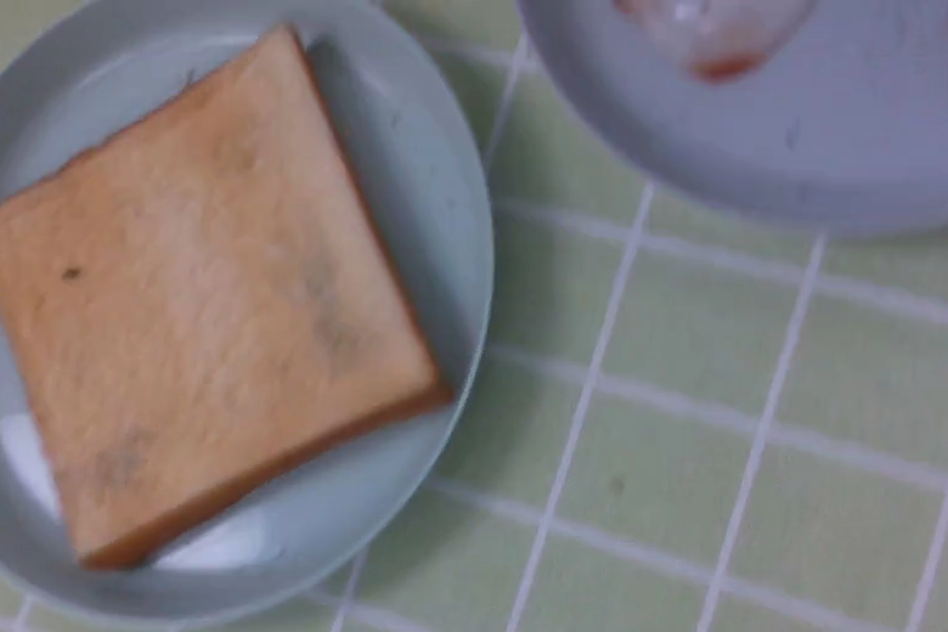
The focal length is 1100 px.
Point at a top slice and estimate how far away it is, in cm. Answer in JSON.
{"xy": [204, 308], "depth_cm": 31.6}
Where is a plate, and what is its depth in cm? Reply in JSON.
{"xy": [117, 58], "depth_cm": 35.0}
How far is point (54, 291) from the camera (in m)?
0.33
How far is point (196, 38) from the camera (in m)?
0.34
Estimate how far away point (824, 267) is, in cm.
29.4
